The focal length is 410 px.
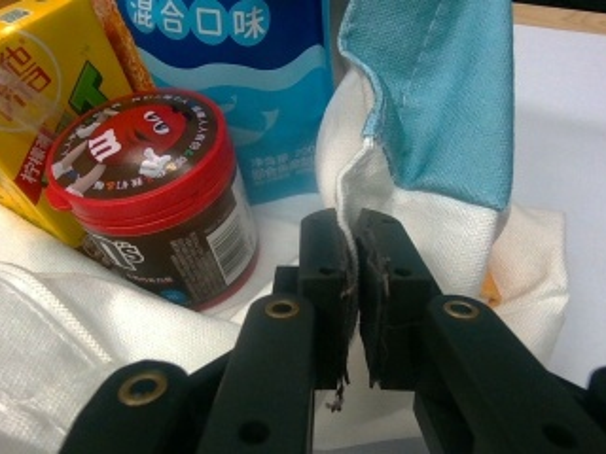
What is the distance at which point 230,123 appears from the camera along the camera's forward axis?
0.574 feet

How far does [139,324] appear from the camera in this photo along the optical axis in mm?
122

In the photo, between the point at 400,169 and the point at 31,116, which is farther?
the point at 31,116

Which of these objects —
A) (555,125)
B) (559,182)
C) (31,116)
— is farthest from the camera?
(555,125)

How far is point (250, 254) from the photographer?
0.180 metres

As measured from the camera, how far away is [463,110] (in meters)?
0.130

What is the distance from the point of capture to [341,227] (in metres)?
0.098

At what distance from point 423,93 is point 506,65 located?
0.083 ft

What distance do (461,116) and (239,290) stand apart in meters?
0.114

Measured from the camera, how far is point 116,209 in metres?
0.129

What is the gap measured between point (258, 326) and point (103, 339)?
0.058 m

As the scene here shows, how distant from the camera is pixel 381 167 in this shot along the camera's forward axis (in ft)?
0.365

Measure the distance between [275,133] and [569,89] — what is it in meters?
0.208

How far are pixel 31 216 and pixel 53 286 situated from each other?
0.072 m

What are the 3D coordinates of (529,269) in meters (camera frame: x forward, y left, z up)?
(0.139, -0.077, -0.015)

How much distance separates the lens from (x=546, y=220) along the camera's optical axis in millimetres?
151

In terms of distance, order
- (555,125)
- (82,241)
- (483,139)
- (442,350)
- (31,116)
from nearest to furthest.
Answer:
(442,350) < (483,139) < (31,116) < (82,241) < (555,125)

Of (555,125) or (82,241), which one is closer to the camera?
(82,241)

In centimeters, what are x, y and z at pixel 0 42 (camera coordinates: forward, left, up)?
(13.2, 9.7, 5.9)

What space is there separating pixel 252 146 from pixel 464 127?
9.3cm

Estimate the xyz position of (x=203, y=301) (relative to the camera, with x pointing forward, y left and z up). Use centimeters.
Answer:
(17.1, 4.1, -3.1)

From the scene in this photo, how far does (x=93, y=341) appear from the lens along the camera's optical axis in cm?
10.0

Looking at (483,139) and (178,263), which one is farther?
(178,263)
